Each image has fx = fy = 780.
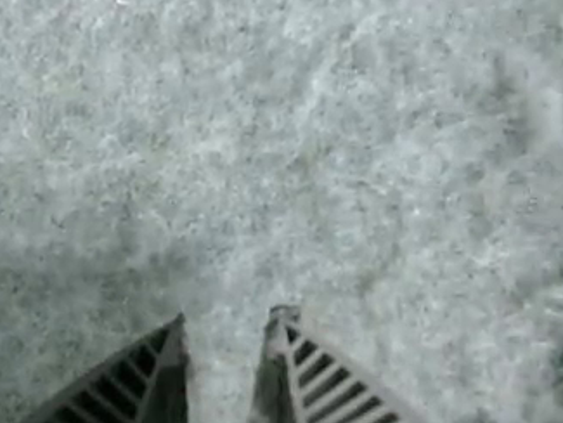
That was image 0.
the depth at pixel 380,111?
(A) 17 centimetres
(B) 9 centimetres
A
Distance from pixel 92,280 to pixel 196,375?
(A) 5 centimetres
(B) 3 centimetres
B
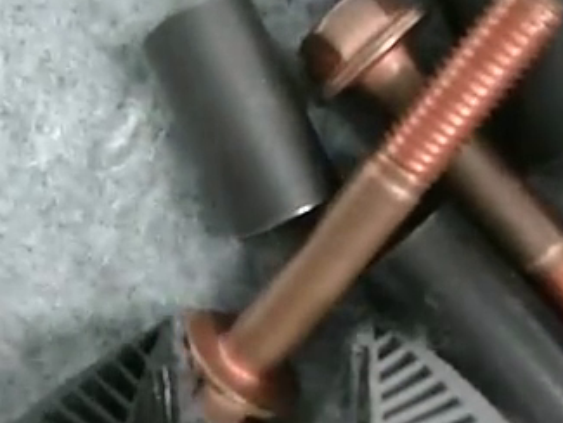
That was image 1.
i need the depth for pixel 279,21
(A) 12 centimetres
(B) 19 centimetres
A
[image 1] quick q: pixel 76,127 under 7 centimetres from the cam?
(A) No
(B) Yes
A
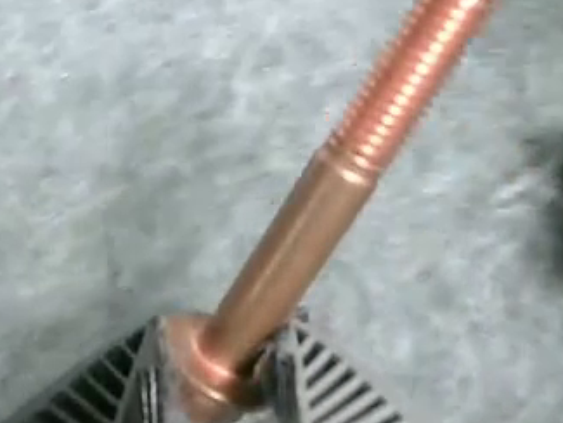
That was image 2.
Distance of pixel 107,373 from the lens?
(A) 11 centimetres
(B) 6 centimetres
A
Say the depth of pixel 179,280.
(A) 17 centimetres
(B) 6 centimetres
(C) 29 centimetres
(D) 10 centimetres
A
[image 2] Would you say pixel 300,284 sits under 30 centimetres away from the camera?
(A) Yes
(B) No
A
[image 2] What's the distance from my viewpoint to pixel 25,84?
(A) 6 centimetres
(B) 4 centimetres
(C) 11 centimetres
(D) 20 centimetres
D
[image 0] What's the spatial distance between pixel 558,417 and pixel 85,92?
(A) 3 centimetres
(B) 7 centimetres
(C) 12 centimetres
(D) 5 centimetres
C
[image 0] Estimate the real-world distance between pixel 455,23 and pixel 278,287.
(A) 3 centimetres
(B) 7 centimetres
B
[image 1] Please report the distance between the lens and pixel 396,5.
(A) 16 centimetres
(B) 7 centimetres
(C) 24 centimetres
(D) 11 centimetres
D
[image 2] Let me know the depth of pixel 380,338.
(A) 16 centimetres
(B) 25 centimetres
A
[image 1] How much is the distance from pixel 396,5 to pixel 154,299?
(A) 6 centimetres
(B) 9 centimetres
A
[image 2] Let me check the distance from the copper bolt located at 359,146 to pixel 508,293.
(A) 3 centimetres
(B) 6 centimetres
B
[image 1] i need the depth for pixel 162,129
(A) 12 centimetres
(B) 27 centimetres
A
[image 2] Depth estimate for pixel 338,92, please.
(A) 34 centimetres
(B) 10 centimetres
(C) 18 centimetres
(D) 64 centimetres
C
